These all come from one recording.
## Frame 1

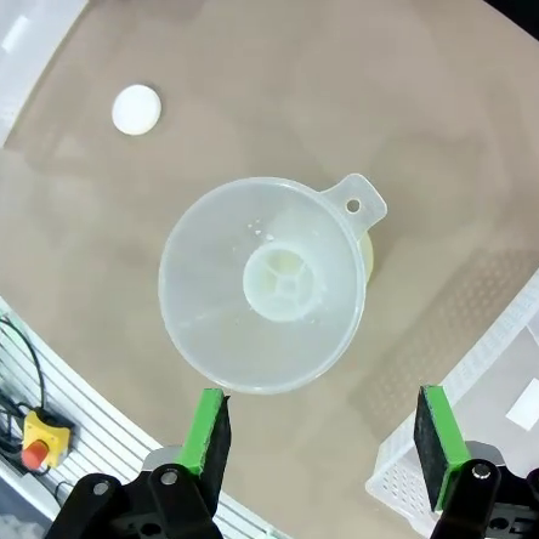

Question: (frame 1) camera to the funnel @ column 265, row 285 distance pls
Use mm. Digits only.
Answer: 251

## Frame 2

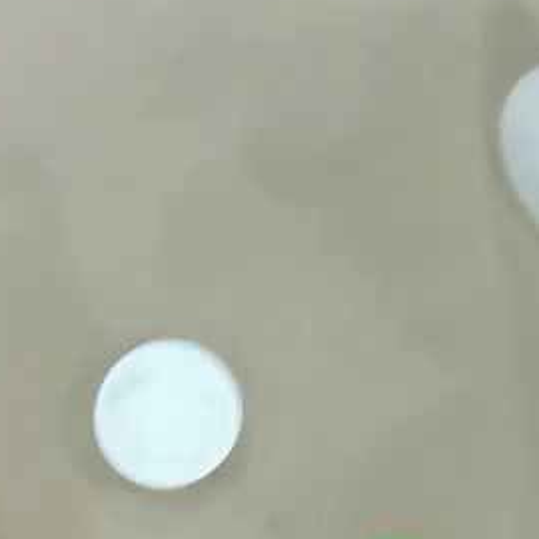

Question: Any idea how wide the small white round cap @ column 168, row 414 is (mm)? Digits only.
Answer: 55

